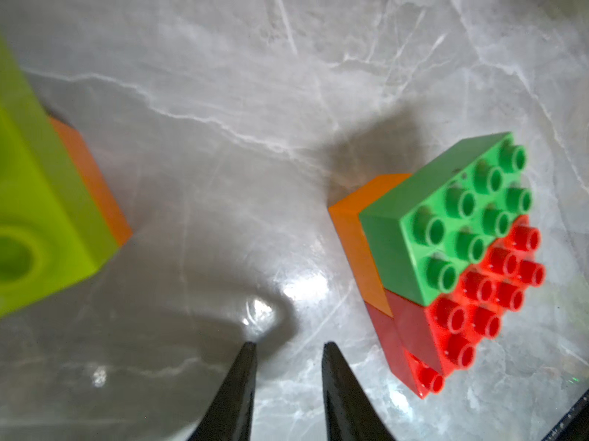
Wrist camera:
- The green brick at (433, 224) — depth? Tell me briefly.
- The camera is separated from the green brick at (433, 224) by 7.6 centimetres.
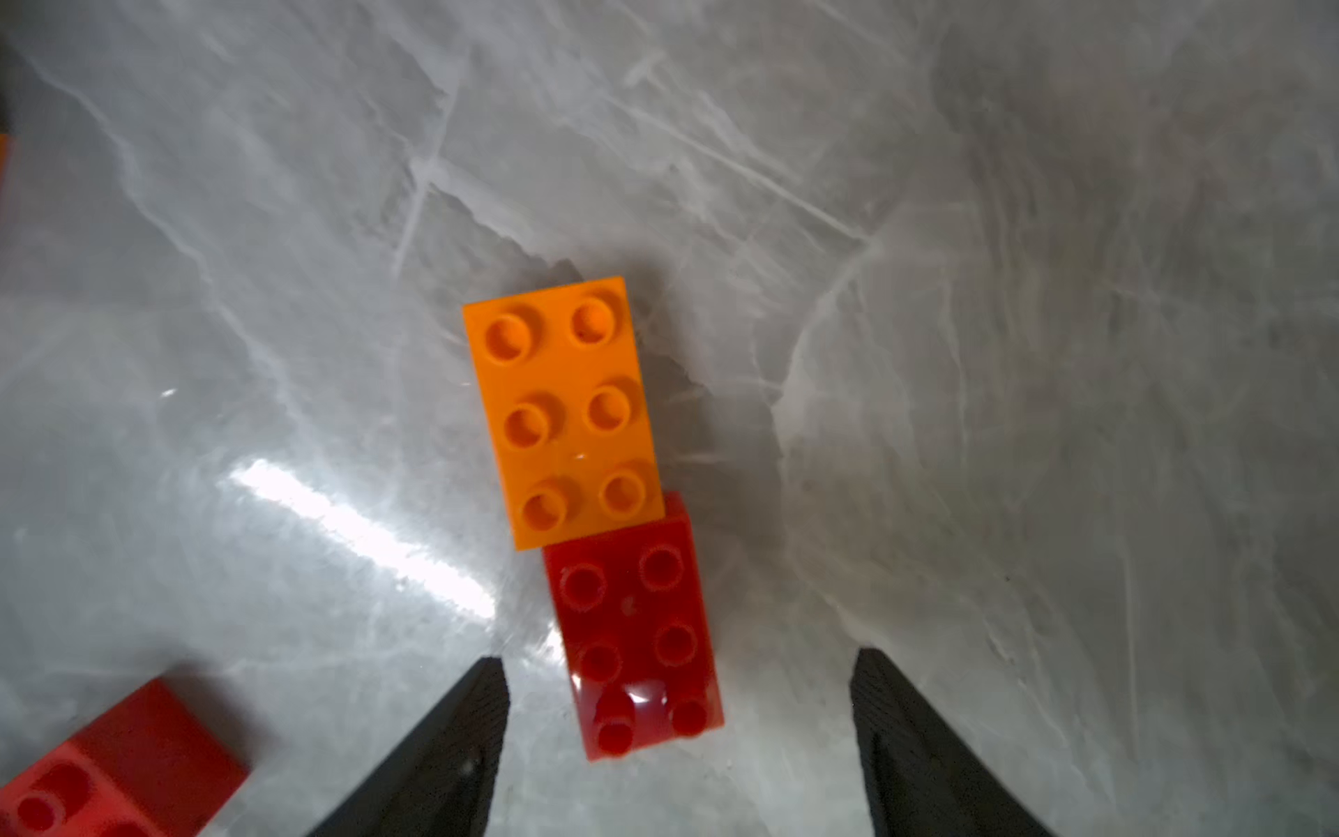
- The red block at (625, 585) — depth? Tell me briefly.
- The camera is separated from the red block at (625, 585) by 10.1 centimetres.
